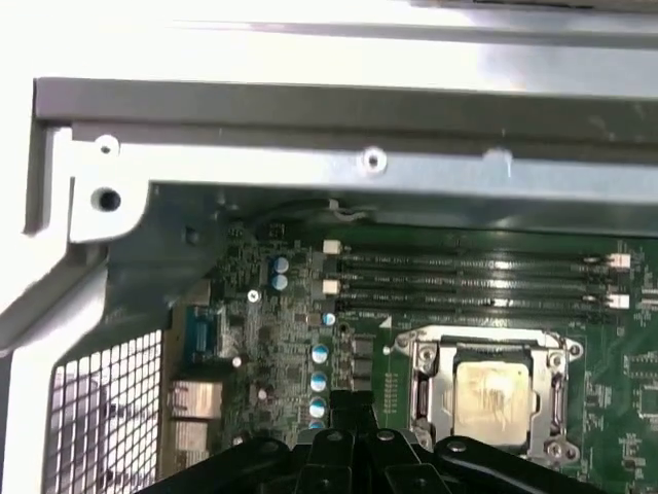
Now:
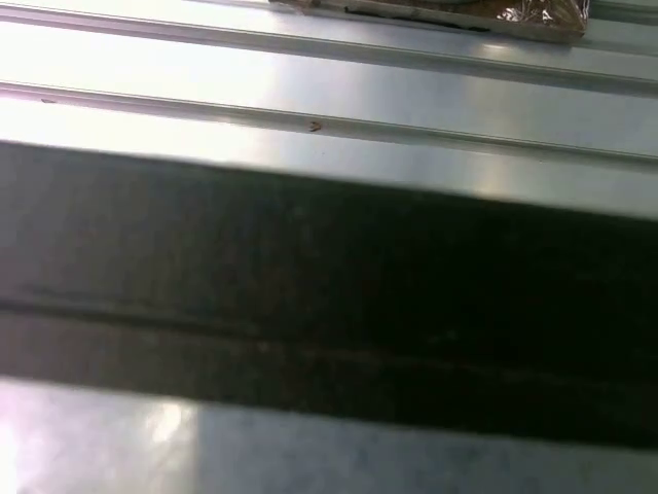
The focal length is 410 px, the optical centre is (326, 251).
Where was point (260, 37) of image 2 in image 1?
[404, 28]
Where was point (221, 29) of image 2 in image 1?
[372, 23]
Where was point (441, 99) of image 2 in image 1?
[553, 69]
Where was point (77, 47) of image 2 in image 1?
[258, 47]
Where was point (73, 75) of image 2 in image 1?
[258, 70]
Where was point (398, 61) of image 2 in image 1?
[516, 40]
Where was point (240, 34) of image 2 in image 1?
[387, 26]
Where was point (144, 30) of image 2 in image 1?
[309, 28]
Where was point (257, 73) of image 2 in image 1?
[404, 58]
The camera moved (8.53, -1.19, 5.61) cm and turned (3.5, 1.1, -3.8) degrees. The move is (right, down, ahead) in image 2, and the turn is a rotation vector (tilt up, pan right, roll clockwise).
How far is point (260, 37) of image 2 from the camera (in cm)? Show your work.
Same point in image 1: (404, 28)
Lens distortion: small
Without the rotation = (404, 28) rotated by (-3.5, -1.1, 3.8) degrees = (407, 65)
Shift in x = 407 − 260 = 147 px
Pixels from centre = 407 − 326 = 81 px
Depth = (focal length × move right − pixels from centre × move ahead) / shift = (410 × 8.53 − 81 × 5.61) / 147 = (3497.3 − 454.41) / 147 = 3042.89 / 147 = 20.7 cm
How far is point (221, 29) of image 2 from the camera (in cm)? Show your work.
Same point in image 1: (372, 23)
Lens distortion: small
Without the rotation = (372, 23) rotated by (-3.5, -1.1, 3.8) degrees = (376, 58)
Shift in x = 376 − 221 = 155 px
Pixels from centre = 376 − 326 = 50 px
Depth = (focal length × move right − pixels from centre × move ahead) / shift = (410 × 8.53 − 50 × 5.61) / 155 = (3497.3 − 280.5) / 155 = 3216.8 / 155 = 20.8 cm
